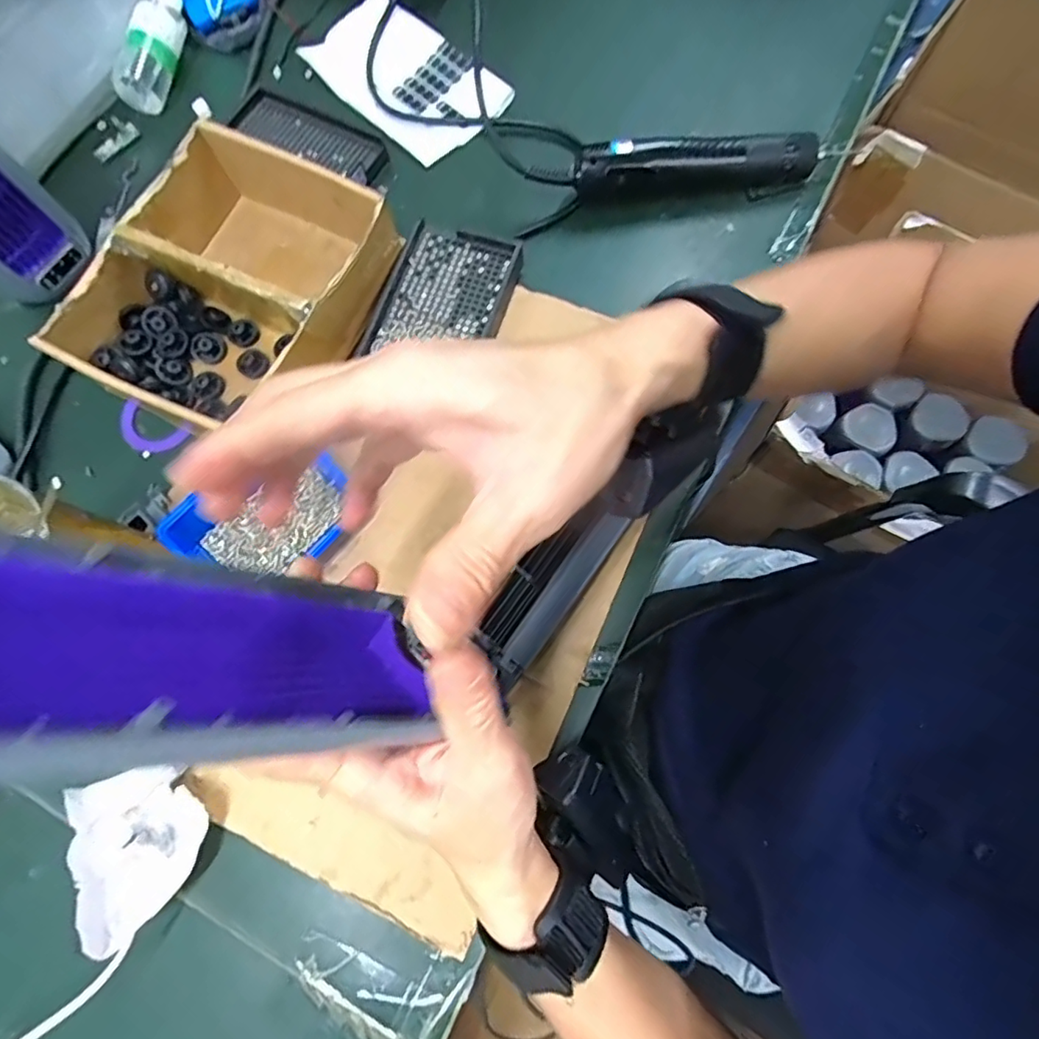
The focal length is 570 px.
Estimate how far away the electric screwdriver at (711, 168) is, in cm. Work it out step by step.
Opposite edges: (573, 173), (819, 153)
Real size parallel to the image plane ≈ 20.7 cm
Size in pixels = √((819 − 573)² + (173 − 153)²) = 247 px
Depth = focal length × real size / size in pixels = 570 × 20.7 / 247 = 47.8 cm
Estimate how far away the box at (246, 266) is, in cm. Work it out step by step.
Opposite edges: (299, 157), (155, 412)
Real size parallel to the image plane ≈ 21.7 cm
Size in pixels = √((299 − 155)² + (412 − 157)²) = 293 px
Depth = focal length × real size / size in pixels = 570 × 21.7 / 293 = 42.2 cm
